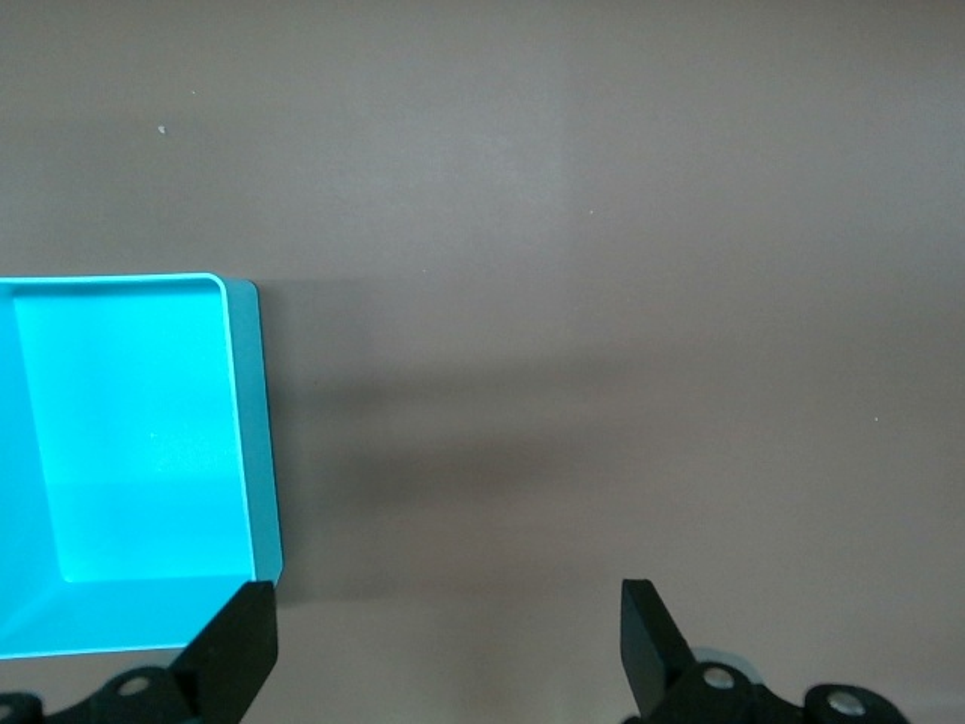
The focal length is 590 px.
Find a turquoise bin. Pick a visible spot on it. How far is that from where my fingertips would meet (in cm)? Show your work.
Where the fingertips would meet: pixel (450, 589), depth ≈ 16.4 cm
Turquoise bin: pixel (139, 509), depth ≈ 57.5 cm
Ahead = object depth − fingertip depth = 57.5 − 16.4 = 41.1 cm
Right of the fingertips ≈ -33.5 cm
Down from the fingertips ≈ 7.7 cm
Straight-line distance = √(ahead² + right² + down²) = √(41.1² + (-33.5)² + 7.7²) = 53.6 cm
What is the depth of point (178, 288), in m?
0.533
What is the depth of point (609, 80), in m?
0.522
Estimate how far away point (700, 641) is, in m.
0.653
